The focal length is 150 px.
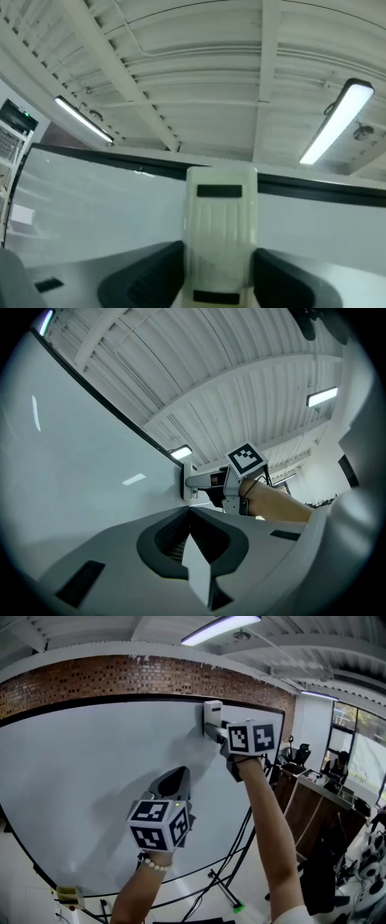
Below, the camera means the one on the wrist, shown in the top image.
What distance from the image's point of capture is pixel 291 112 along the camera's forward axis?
1.461m

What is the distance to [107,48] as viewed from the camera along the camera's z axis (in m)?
1.364

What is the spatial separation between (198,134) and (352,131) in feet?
7.511

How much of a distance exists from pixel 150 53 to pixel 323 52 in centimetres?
155.5

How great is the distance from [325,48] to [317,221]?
1.409 meters

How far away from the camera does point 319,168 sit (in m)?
2.033

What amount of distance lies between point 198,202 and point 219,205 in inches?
0.62

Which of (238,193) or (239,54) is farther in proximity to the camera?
(239,54)

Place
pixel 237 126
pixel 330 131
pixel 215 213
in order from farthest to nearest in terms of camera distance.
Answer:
1. pixel 237 126
2. pixel 330 131
3. pixel 215 213

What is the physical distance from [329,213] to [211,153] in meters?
2.674

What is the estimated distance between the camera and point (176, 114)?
7.283 feet

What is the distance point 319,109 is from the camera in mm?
1256

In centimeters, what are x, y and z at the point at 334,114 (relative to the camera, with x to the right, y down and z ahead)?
(100.5, -31.7, 79.1)

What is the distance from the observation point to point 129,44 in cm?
134.0

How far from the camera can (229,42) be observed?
1071 millimetres

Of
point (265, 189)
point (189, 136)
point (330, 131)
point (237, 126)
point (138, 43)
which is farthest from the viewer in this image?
point (189, 136)

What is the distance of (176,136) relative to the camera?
2832 mm

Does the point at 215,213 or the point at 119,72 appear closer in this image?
the point at 215,213

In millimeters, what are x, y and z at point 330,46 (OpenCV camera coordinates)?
(988, -864, 723)

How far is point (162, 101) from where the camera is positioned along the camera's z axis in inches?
76.02

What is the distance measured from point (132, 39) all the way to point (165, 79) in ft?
1.802

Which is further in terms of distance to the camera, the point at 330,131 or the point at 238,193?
the point at 330,131

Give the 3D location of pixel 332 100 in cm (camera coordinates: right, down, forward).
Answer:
(136.2, -58.3, 109.7)
